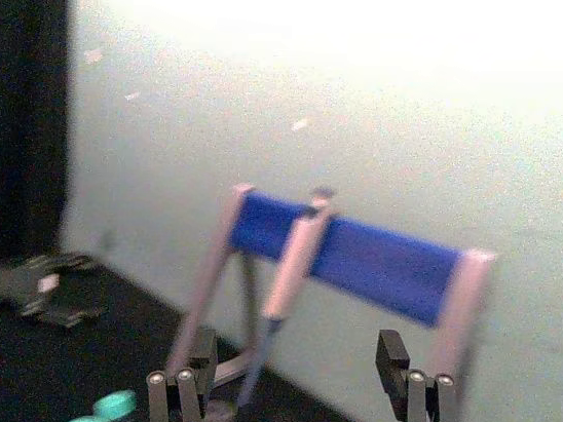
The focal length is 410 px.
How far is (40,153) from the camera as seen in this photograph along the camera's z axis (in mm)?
960

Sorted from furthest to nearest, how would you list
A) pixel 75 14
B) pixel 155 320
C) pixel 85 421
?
pixel 75 14, pixel 155 320, pixel 85 421

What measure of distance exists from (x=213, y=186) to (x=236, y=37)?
0.242 m

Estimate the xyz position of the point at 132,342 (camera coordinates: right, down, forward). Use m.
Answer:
(-0.227, 0.200, 0.609)

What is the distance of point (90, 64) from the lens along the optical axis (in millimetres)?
925

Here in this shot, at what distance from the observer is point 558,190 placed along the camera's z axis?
1.246ft

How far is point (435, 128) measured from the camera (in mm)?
450

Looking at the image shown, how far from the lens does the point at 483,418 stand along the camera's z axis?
0.425 m

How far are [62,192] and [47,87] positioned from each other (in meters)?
0.254

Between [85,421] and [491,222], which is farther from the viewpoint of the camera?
[491,222]

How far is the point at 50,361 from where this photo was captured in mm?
525

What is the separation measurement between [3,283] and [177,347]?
20.3 cm

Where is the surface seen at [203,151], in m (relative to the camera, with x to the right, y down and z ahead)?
(-0.134, -0.103, 0.698)

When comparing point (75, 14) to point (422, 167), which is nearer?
point (422, 167)

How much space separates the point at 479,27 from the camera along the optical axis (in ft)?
1.366

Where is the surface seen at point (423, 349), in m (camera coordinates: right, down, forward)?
(0.166, 0.161, 0.468)

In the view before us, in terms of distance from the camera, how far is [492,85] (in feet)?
1.348

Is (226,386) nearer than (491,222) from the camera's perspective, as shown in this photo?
No

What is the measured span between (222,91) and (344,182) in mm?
274

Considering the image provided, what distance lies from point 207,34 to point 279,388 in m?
0.572

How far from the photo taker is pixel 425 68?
0.454m

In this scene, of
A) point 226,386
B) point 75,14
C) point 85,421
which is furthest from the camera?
point 75,14

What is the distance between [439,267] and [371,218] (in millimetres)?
171
